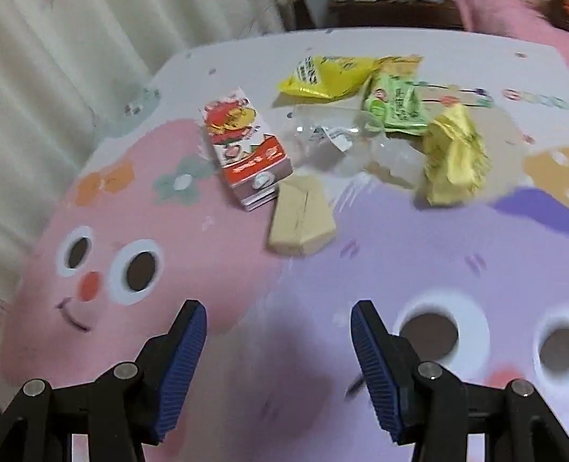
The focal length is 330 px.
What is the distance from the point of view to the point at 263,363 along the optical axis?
0.692 feet

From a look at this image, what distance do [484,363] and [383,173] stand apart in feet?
0.566

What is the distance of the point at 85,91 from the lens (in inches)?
18.06

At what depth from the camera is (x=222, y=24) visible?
2.345 ft

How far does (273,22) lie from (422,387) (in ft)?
3.938

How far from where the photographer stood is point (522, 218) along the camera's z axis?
0.208 m

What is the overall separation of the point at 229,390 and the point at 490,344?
0.580 ft

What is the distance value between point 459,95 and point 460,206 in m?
0.151

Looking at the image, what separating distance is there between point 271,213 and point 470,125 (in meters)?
0.181

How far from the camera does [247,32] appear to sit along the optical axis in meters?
0.847

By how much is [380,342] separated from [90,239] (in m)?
0.350

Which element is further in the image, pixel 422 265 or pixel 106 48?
pixel 106 48

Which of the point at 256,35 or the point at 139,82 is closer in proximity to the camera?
the point at 139,82

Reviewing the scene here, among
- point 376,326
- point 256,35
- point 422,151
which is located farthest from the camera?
point 256,35

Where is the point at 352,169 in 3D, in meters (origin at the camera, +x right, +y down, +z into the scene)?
(0.060, -0.053, 0.280)

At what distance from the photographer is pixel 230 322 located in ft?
0.771

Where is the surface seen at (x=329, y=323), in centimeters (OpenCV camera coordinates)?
(3.0, 6.2, 21.5)

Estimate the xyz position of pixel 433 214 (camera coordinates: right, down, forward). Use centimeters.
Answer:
(11.5, -1.1, 23.4)

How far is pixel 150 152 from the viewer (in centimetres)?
38.8

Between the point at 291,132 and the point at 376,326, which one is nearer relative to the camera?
the point at 376,326

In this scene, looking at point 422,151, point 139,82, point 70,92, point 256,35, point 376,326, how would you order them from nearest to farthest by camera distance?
point 376,326
point 422,151
point 70,92
point 139,82
point 256,35

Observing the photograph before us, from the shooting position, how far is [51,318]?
28.7 centimetres

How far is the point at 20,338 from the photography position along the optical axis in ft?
0.938
